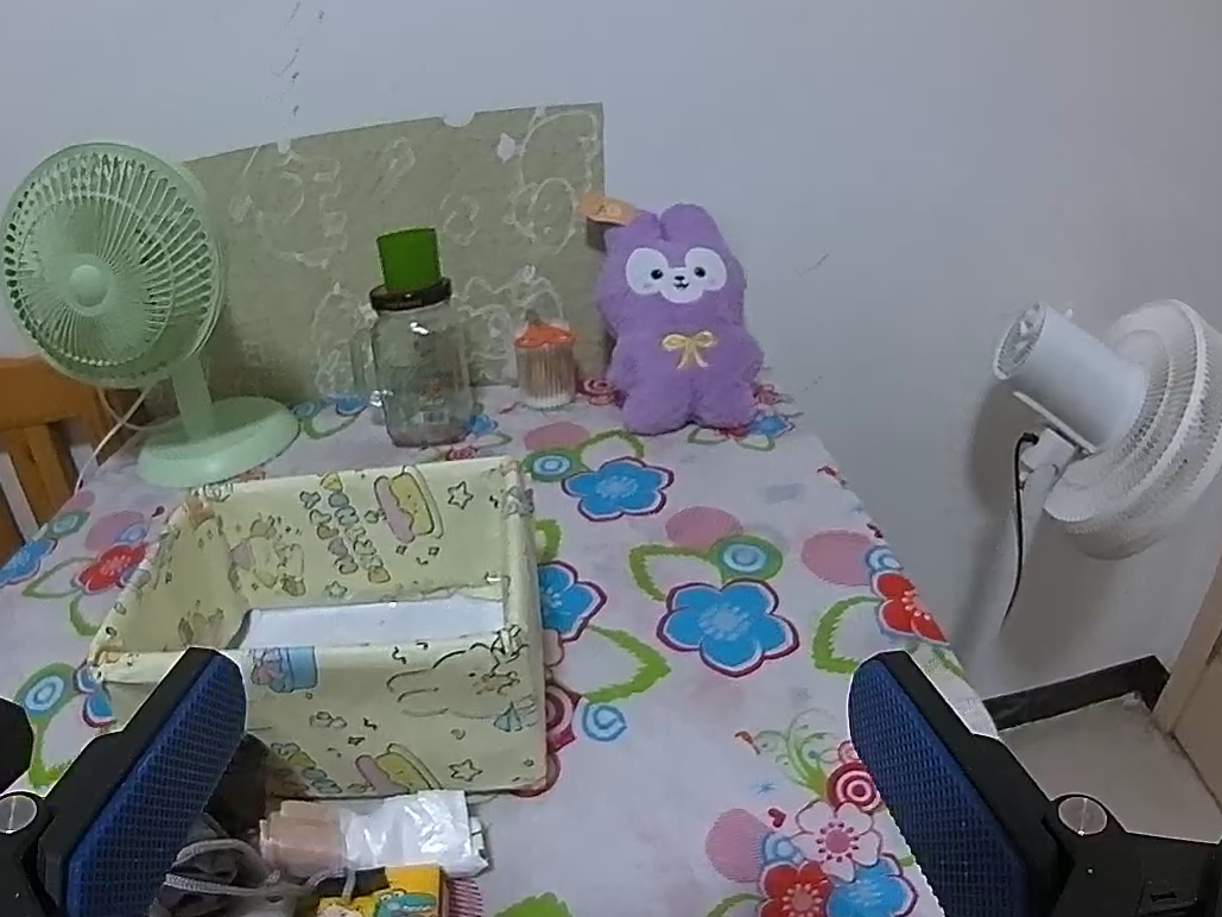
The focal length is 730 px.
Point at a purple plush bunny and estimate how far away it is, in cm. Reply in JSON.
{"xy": [677, 323], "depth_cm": 61.4}
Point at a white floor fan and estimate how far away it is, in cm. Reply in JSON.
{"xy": [1121, 416], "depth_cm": 56.0}
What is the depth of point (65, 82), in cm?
61.1
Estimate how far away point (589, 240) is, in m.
0.708
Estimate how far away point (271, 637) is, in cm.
40.8
